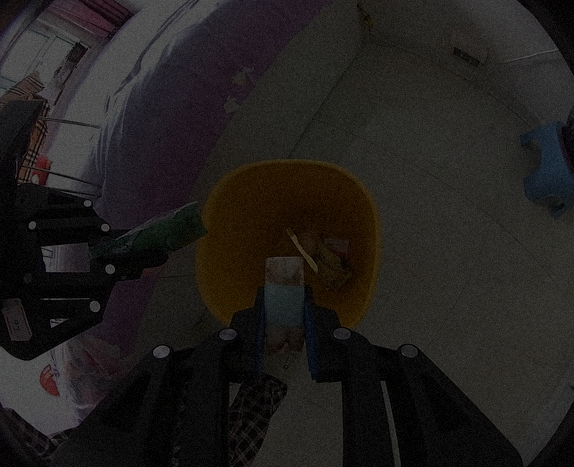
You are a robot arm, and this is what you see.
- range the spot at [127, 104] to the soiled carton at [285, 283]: 32.2 centimeters.
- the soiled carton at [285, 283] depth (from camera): 10.4 centimeters.
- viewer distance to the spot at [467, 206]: 47.5 centimeters.
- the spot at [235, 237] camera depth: 33.8 centimeters.
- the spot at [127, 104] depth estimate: 20.8 centimeters.
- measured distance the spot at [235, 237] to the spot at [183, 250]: 20.7 centimeters.
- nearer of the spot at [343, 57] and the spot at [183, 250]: The spot at [183, 250].
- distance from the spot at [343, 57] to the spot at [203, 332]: 105.7 centimeters.
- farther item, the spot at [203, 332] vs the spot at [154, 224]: The spot at [203, 332].
